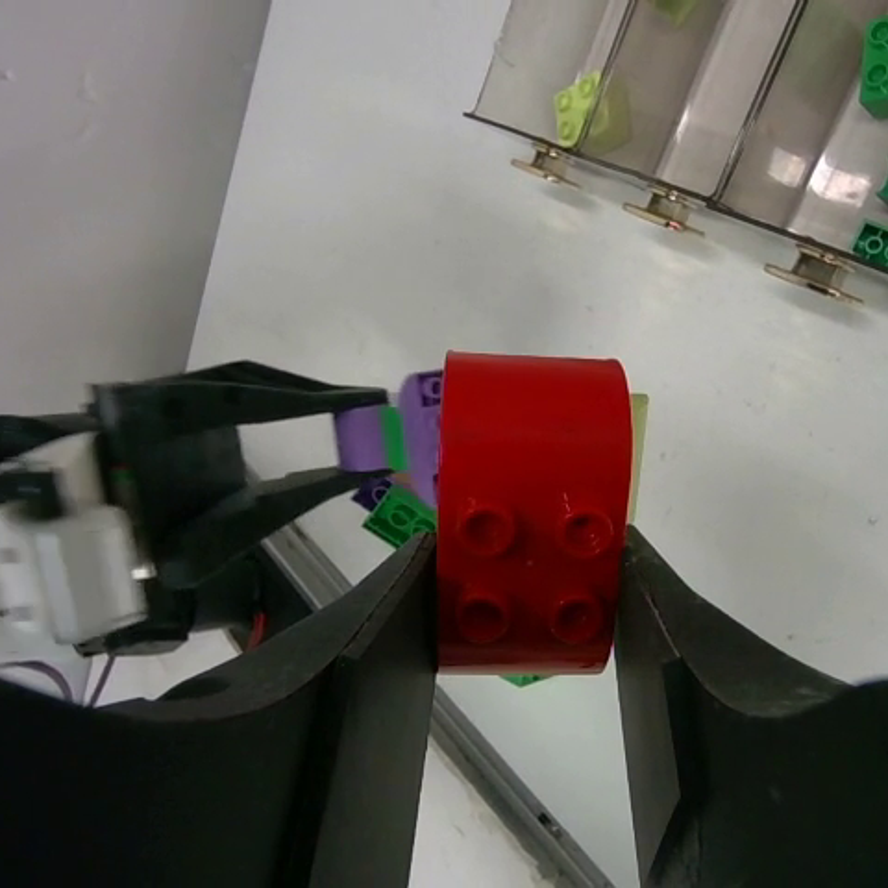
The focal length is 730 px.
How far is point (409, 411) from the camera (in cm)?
34.4
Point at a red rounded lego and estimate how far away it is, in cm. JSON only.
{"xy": [537, 430], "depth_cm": 11.9}
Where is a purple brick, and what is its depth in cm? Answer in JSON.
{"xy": [359, 435], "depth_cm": 36.3}
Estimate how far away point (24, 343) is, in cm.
71.0
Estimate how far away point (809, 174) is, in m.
0.32
